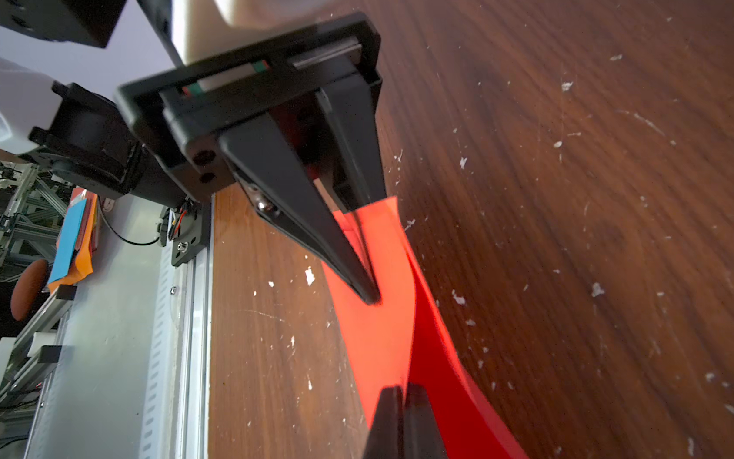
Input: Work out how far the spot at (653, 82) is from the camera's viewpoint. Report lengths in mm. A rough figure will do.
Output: 128 millimeters.
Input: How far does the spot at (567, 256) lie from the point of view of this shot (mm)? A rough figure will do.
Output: 130 millimeters.
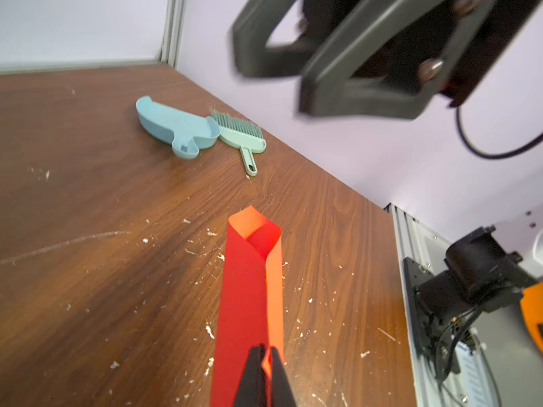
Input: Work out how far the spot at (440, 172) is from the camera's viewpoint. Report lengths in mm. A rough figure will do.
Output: 572 millimeters.
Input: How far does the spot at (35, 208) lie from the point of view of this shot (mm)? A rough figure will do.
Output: 221 millimeters.
